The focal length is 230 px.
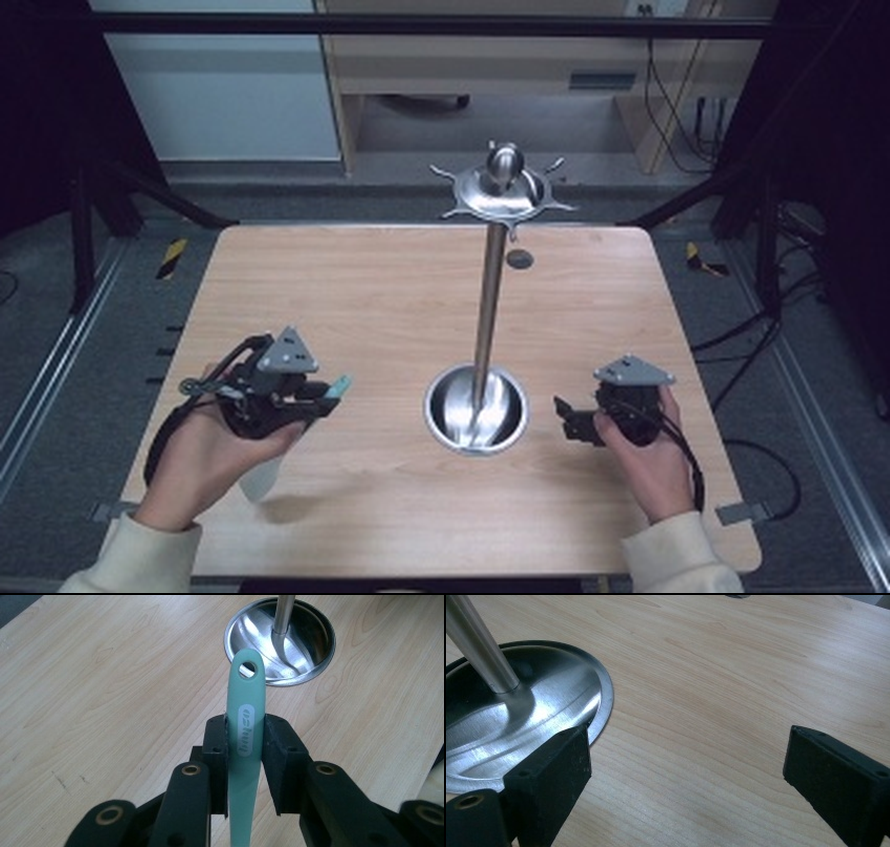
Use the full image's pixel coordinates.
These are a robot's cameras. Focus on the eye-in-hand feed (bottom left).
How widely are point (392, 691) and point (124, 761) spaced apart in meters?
0.327

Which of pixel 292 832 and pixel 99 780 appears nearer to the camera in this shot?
pixel 292 832

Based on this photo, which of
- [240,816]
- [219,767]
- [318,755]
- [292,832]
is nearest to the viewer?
[219,767]

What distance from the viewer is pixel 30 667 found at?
330mm

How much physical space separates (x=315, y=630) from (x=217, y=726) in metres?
0.272

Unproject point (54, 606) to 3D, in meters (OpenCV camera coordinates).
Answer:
(-0.274, -0.186, 0.369)

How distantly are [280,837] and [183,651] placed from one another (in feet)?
0.841

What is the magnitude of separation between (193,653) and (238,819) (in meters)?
0.240

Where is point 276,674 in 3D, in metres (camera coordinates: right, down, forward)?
(0.068, -0.059, 0.286)

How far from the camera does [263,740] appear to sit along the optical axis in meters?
0.111

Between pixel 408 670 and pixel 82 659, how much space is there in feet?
1.423

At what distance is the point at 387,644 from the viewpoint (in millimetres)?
290

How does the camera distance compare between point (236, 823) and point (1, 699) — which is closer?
point (236, 823)

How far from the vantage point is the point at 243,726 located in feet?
0.338

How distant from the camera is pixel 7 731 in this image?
0.971 ft

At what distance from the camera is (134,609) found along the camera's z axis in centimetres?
35.2

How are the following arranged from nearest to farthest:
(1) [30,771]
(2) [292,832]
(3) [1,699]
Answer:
(2) [292,832] < (1) [30,771] < (3) [1,699]

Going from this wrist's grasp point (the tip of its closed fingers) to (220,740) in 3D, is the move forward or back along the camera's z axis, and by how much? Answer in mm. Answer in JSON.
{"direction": "back", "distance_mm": 28}

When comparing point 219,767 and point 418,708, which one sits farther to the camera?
point 418,708

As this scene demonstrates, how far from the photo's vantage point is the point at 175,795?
0.200 ft

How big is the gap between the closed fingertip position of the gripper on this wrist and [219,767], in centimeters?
3.8

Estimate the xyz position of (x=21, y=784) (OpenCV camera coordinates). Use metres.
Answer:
(-0.240, 0.075, 0.269)

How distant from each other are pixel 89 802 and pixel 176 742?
0.117 meters

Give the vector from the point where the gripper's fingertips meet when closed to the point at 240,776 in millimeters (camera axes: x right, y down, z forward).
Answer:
(0, 21, 4)

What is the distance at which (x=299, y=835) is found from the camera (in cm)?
22.3

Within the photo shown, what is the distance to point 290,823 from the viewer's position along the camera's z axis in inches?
8.97

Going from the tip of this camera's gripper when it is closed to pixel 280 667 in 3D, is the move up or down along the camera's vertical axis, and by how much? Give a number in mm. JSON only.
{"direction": "up", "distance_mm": 76}
